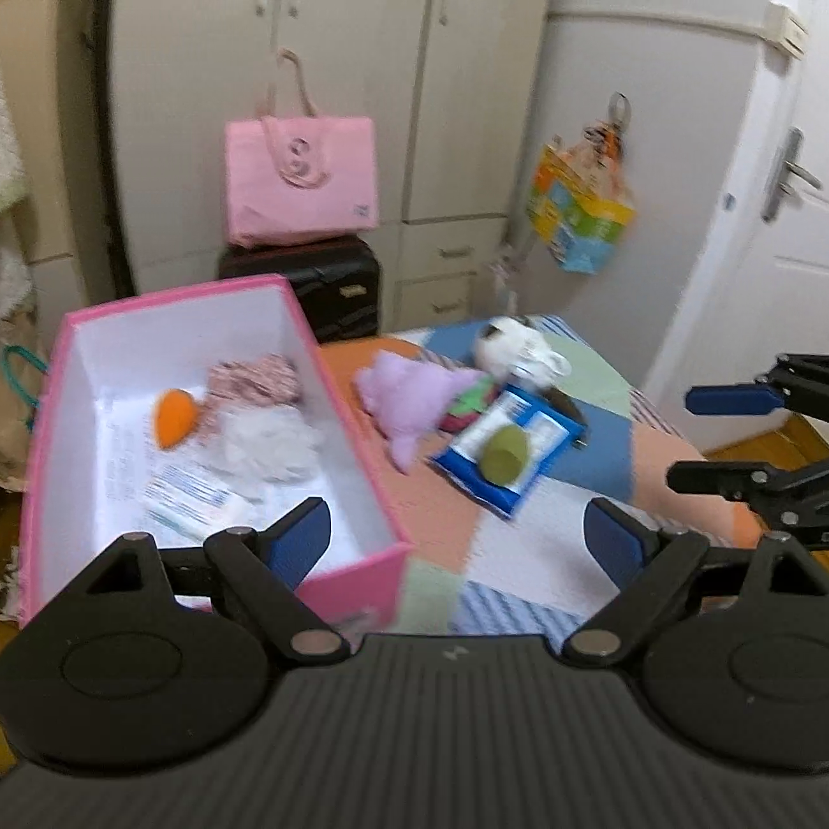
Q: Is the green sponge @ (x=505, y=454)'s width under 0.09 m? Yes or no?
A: Yes
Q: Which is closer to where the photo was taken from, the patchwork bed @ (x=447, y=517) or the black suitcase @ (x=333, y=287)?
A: patchwork bed
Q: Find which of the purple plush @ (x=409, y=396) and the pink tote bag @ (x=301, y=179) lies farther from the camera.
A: pink tote bag
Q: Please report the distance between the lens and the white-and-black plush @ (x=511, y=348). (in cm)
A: 44.1
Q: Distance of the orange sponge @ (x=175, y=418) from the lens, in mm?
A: 347
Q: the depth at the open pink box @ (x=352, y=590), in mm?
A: 215
